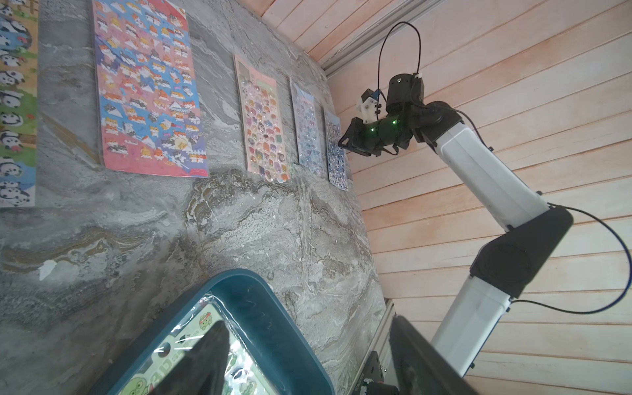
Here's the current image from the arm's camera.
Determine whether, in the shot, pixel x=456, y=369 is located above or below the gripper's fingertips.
below
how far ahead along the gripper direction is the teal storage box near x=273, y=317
around 98 millimetres
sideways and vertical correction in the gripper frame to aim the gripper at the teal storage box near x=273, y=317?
40 millimetres left / 123 millimetres down
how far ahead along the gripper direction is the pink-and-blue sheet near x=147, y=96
around 195 millimetres
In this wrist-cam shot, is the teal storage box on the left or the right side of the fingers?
left
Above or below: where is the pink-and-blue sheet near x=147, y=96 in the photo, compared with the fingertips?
above
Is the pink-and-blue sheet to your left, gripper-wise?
yep
